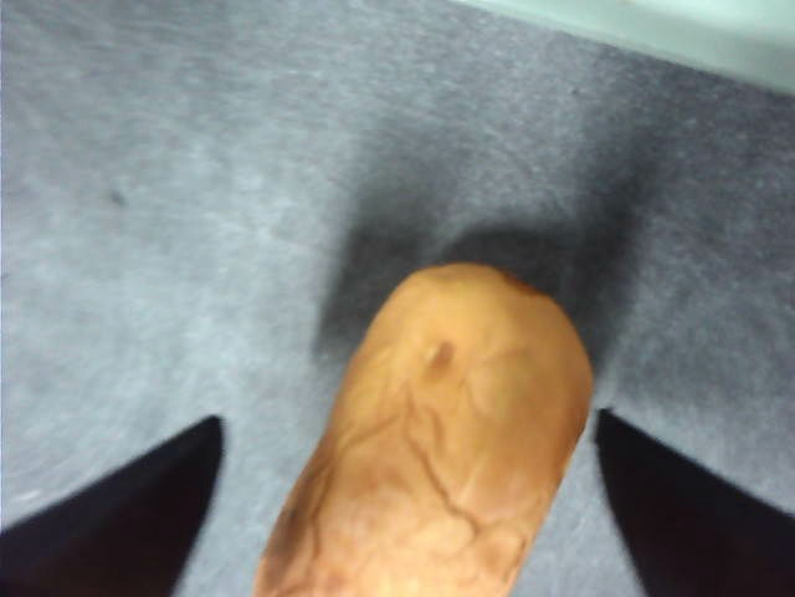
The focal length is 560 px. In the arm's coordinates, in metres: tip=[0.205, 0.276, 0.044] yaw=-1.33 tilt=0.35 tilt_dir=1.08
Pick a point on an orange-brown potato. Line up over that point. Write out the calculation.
Orange-brown potato: at (420, 498)
Spot straight below the gripper: (412, 431)
Gap right in the image ≈ 0.008 m
Gap up in the image ≈ -0.001 m
Image right, in the arm's axes = (cos(yaw), sin(yaw)) = (cos(-1.33), sin(-1.33)) = (0.238, -0.971)
Image up, in the arm's axes = (-sin(yaw), cos(yaw)) = (0.971, 0.238)
Move = gap right * image right + gap up * image up = 0.008 * (0.238, -0.971) + (-0.001) * (0.971, 0.238) = (0.001, -0.008) m
Target = tip + move = (0.205, 0.276) + (0.001, -0.008) = (0.206, 0.268) m
Length of the move = sqrt(0.001^2 + (-0.008)^2) = 0.008 m
Already lined up (within 0.02 m)? 0.008 < 0.02, so yes
